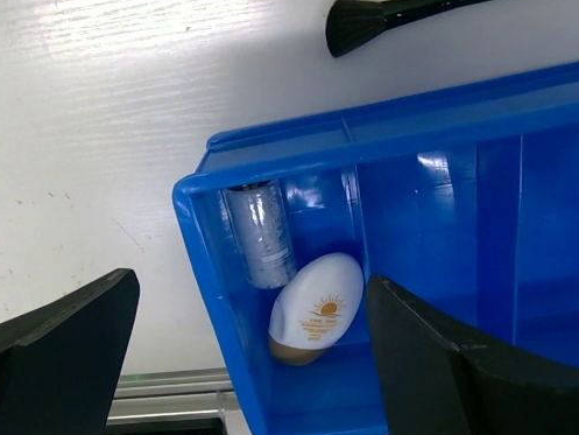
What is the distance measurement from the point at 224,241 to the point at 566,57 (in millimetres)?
225

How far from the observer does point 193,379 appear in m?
0.386

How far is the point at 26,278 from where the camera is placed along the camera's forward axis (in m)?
0.339

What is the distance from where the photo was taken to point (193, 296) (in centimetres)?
34.7

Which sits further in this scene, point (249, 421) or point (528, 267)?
point (528, 267)

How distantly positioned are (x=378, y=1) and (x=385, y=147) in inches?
3.97

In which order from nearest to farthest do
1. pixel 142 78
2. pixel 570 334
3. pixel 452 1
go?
pixel 452 1 < pixel 142 78 < pixel 570 334

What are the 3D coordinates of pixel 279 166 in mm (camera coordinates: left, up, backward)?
(5, 24, -214)

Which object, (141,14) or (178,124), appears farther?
(178,124)

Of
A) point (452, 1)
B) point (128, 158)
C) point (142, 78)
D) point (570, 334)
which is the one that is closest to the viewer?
point (452, 1)

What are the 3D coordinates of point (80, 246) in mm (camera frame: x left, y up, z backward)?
(153, -21, -327)

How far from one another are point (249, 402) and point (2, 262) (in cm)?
21.5

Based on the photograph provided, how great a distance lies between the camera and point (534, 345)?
323mm

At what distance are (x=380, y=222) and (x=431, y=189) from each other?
0.039 meters

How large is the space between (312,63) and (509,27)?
0.112 m

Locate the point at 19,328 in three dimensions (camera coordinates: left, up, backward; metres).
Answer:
(0.056, -0.023, -0.091)

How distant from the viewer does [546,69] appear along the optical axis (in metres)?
0.274

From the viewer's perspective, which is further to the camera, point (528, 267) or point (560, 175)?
point (528, 267)

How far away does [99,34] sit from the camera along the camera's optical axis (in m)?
0.264

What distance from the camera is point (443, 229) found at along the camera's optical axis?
31.7 cm

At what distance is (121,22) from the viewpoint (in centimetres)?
26.1

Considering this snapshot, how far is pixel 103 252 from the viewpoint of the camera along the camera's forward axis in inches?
12.97

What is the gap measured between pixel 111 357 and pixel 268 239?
163 millimetres
